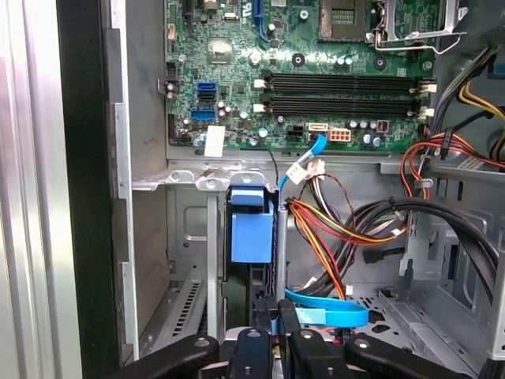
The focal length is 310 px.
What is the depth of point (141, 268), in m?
0.23
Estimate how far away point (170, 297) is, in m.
0.30
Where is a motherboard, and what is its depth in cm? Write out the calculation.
Pixel: (282, 73)
Endpoints: (166, 76), (431, 76)
Apparent span = 431 - 166 = 265 px
Actual span ≈ 24.3 cm
Depth = focal length · actual span / apparent span = 310 · 24.3 / 265 = 28.4 cm
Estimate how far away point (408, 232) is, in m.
0.26
